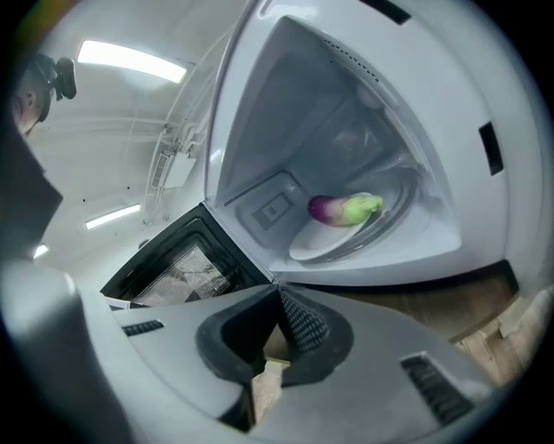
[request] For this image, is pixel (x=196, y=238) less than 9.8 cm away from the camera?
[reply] no
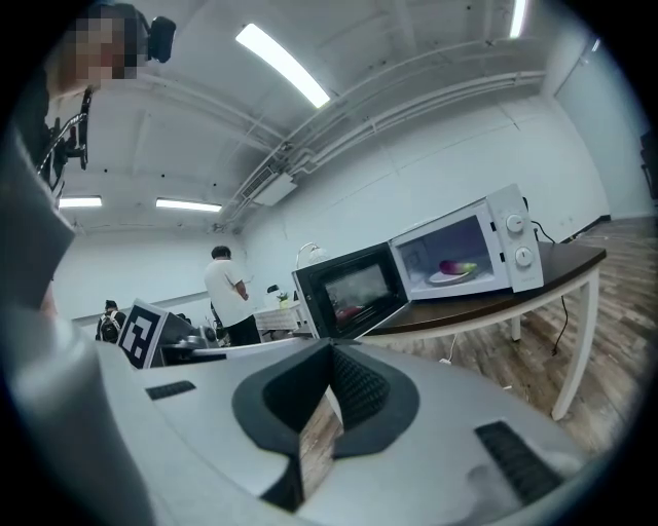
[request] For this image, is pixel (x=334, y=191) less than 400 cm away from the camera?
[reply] yes
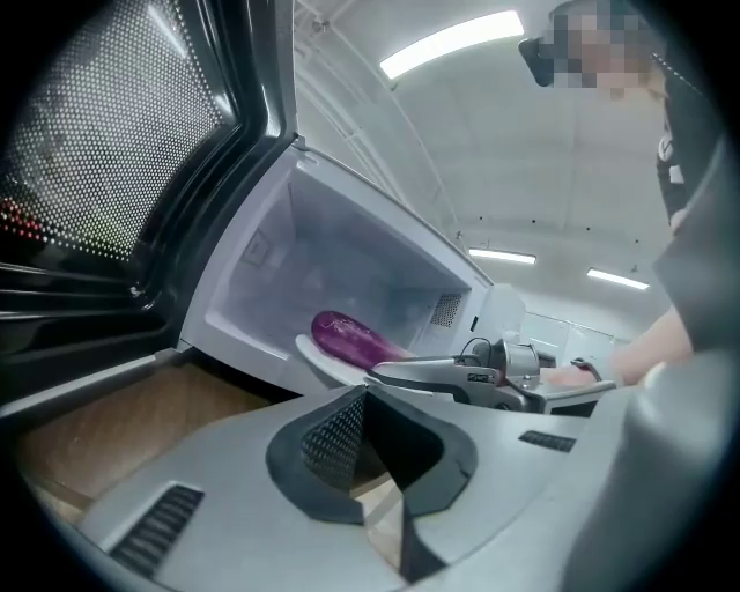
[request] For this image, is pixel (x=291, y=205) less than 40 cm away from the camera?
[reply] yes
